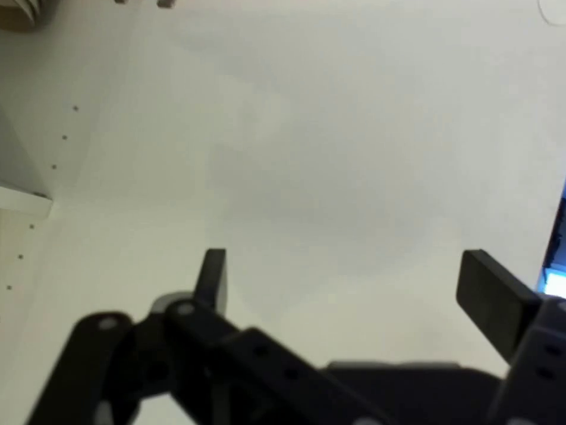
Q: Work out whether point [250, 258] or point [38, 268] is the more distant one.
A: point [38, 268]
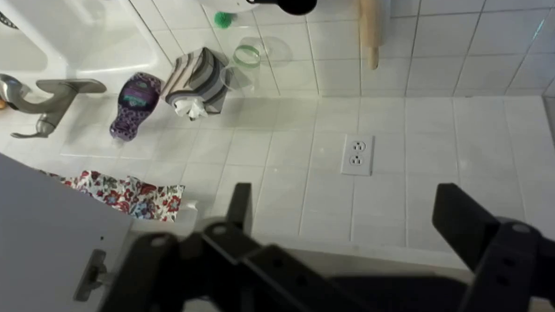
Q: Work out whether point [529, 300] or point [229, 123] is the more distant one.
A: point [229, 123]
